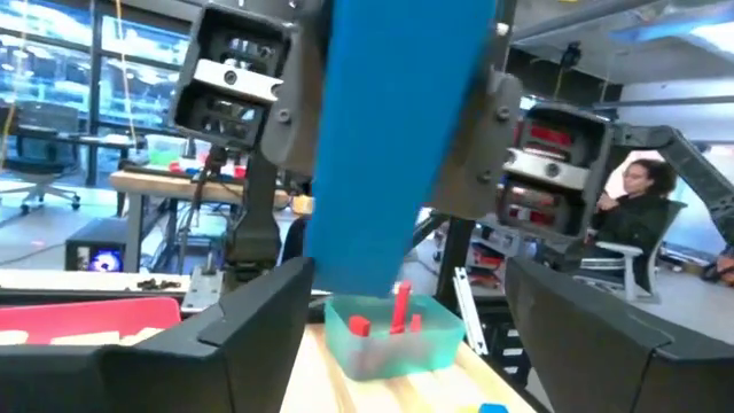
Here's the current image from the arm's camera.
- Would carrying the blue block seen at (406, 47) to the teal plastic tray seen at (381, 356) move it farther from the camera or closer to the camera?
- farther
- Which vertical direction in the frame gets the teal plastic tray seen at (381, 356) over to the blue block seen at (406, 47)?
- up
